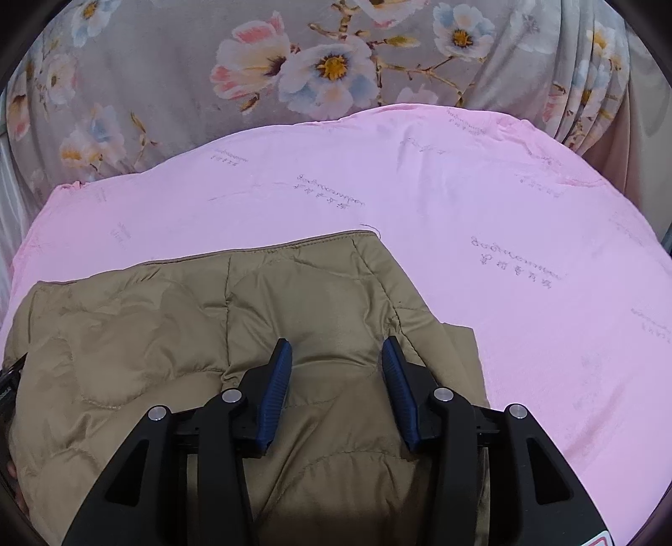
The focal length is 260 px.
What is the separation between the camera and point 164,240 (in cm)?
27.5

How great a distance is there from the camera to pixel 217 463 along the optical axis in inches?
1.90

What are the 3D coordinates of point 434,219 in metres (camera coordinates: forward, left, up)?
(0.243, -0.097, 0.063)

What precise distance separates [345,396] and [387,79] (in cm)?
61.0

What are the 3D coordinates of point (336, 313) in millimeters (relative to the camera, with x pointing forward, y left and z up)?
(143, 1, -17)

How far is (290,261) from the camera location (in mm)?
174

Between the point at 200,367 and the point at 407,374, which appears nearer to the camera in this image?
the point at 407,374

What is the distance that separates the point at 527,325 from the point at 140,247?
0.426 m

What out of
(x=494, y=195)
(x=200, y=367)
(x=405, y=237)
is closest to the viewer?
(x=200, y=367)

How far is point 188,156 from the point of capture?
1.452ft

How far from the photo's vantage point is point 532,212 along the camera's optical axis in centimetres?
25.2

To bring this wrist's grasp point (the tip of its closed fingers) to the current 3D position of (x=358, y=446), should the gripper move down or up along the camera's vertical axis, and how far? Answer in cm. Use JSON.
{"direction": "down", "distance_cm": 2.9}

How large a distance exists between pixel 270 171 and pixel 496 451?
392 millimetres

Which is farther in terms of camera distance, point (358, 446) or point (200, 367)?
point (200, 367)

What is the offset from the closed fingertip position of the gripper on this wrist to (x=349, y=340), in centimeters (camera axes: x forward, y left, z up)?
(0.2, -0.5, 0.7)

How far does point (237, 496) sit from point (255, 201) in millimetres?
311

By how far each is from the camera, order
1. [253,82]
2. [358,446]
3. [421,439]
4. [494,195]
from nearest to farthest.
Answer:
[421,439] → [358,446] → [494,195] → [253,82]

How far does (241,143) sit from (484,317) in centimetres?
49.5

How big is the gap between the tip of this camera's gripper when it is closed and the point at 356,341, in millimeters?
11

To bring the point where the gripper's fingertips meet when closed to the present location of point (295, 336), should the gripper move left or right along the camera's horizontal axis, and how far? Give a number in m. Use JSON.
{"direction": "left", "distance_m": 0.024}

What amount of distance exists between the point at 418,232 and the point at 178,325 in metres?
0.211

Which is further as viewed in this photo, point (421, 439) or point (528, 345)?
point (528, 345)

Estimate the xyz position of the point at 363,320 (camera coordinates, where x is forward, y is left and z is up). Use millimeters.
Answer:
(140, -14, -21)

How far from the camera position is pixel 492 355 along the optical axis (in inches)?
5.42

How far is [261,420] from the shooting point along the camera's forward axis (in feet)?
0.230

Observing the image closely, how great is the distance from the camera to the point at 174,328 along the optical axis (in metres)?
0.142

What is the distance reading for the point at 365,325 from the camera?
138 millimetres
